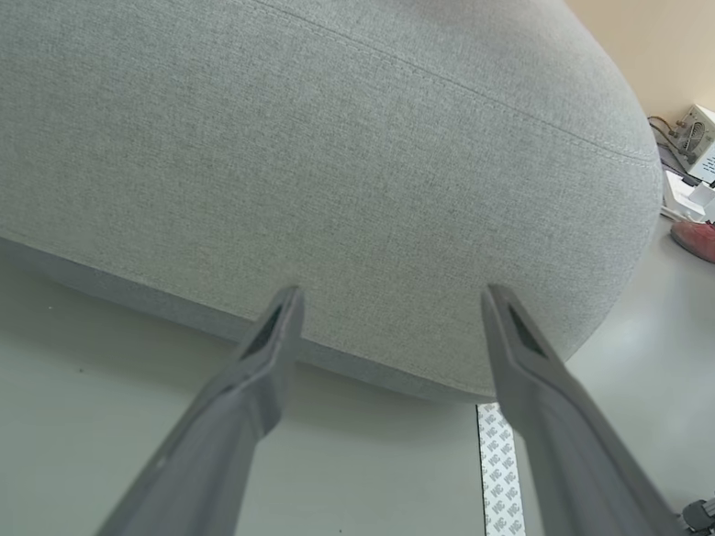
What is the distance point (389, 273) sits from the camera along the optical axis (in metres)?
0.299

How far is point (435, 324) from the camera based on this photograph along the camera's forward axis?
0.323 metres

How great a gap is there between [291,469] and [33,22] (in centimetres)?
36.1

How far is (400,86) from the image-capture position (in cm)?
25.3

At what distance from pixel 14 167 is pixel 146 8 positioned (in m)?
0.142

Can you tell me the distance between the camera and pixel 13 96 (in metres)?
0.268

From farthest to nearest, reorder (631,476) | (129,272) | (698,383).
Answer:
(698,383), (129,272), (631,476)

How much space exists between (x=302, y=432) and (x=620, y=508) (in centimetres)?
37.7

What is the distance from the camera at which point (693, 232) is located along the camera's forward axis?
0.889 meters

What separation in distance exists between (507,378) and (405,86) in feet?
0.658

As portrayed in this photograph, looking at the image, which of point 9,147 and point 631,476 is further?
point 9,147

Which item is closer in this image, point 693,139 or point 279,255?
point 279,255

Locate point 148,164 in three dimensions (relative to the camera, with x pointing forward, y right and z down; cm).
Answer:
(28.0, -12.8, -6.3)

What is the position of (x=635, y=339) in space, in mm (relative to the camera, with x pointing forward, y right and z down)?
(641, 408, 105)

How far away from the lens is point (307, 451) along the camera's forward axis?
40.7 centimetres

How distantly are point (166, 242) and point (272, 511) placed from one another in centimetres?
22.5

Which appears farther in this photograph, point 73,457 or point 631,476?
point 73,457

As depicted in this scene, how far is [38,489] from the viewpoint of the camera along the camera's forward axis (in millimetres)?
329

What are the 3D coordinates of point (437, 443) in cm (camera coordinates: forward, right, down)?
(44.7, 7.8, 17.3)

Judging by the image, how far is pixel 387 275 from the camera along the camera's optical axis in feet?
0.990

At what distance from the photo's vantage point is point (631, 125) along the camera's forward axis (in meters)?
0.288

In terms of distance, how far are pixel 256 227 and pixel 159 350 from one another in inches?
7.96

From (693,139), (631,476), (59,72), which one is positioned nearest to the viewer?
(631,476)
